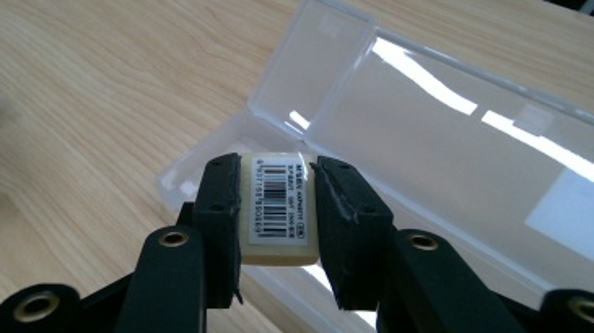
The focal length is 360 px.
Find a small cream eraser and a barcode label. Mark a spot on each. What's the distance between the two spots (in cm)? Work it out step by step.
Small cream eraser: at (279, 229), depth ≈ 9.4 cm
Barcode label: at (279, 171), depth ≈ 10.3 cm
Gap across the image ≈ 1.6 cm
Depth gap = 10.3 − 9.4 = 0.9 cm
Distance = √(gap across the image² + depth gap²) = √(1.6² + 0.9²) = 1.8 cm
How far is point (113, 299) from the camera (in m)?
0.07
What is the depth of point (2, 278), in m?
0.17
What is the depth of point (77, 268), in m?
0.17
